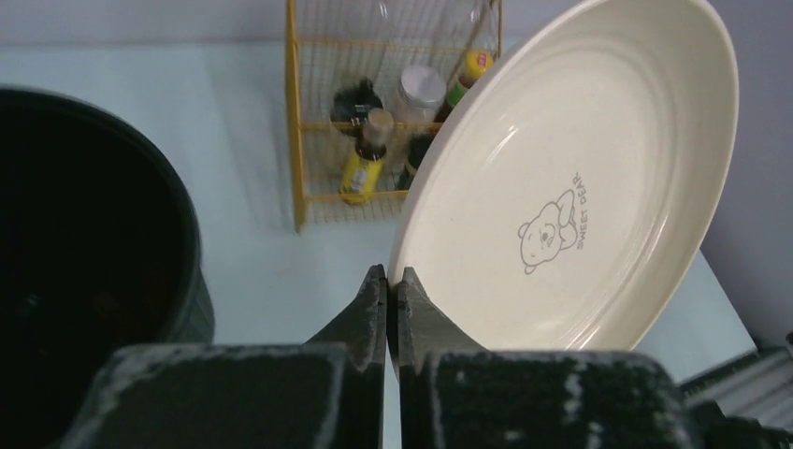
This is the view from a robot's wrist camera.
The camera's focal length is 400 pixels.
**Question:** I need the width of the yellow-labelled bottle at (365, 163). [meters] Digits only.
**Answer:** 0.035

